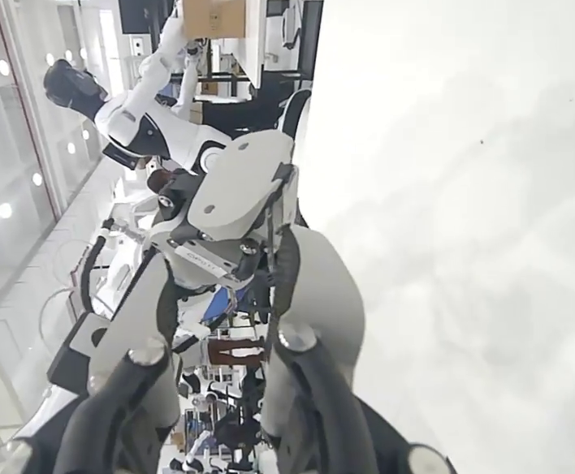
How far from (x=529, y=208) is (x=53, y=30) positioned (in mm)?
6406

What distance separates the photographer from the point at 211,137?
174.7 centimetres

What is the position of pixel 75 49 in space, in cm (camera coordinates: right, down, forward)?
(-304.0, -270.7, 499.1)

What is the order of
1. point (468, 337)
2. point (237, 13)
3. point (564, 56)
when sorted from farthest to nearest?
1. point (237, 13)
2. point (468, 337)
3. point (564, 56)

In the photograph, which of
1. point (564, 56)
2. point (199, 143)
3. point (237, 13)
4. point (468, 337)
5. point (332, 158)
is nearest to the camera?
point (564, 56)

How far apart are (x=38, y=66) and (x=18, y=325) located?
11.915 ft

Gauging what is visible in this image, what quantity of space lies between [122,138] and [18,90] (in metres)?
4.58

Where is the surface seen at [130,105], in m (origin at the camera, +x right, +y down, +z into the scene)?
(-0.676, -0.564, 1.521)

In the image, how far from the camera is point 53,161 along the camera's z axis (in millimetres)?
5090

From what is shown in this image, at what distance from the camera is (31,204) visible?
4870mm

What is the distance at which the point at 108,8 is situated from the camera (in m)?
4.95

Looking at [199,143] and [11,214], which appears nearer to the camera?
[199,143]

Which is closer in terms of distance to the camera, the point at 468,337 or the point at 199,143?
the point at 468,337

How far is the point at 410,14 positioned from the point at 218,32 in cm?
147.4

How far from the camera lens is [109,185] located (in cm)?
581.7

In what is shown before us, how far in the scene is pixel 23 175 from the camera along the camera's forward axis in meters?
4.75

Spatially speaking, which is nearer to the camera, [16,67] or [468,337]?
[468,337]

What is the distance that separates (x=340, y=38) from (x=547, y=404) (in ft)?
1.28

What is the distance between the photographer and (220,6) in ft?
4.91

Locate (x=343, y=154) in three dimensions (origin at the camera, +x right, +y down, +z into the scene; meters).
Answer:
(0.059, -0.089, 0.428)

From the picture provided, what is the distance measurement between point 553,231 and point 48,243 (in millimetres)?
5917

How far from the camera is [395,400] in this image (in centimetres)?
32.4

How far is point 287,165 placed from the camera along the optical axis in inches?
6.40
